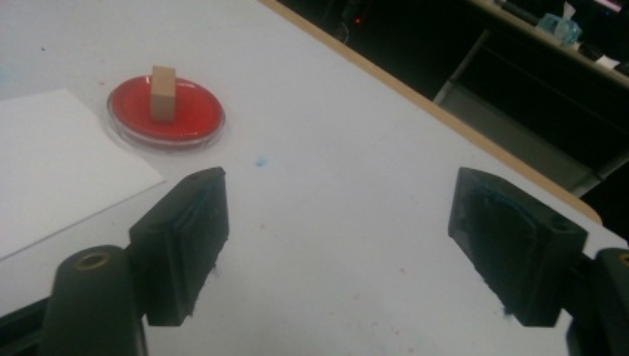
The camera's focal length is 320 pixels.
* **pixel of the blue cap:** No blue cap in view
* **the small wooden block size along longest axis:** 4 cm
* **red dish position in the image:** 199,113
